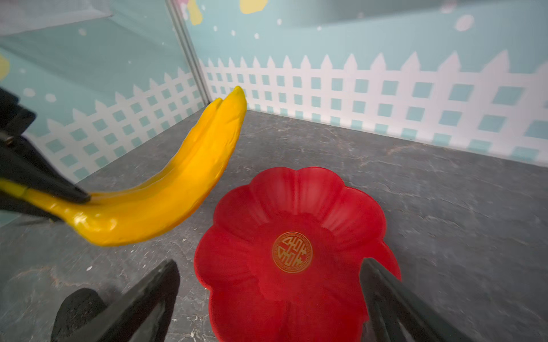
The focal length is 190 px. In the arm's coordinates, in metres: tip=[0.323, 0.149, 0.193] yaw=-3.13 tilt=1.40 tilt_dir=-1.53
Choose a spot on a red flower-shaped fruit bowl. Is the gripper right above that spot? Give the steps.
Red flower-shaped fruit bowl: at (284, 247)
Spot straight below the gripper: below the image
Error right in the image ≈ -0.007 m
Error up in the image ≈ 0.117 m
Image right, in the arm's axes = (cos(yaw), sin(yaw)) = (cos(-3.13), sin(-3.13)) = (-1.000, -0.012)
Image up, in the arm's axes = (-sin(yaw), cos(yaw)) = (0.012, -1.000)
Move = error right * image right + error up * image up = -0.007 * (-1.000, -0.012) + 0.117 * (0.012, -1.000) = (0.008, -0.117) m
Goal = tip + move = (0.323, 0.149) + (0.008, -0.117) = (0.331, 0.032) m
Length of the move = sqrt(0.008^2 + (-0.117)^2) = 0.117 m
Lined up (within 0.02 m)? 0.117 >= 0.02, so no
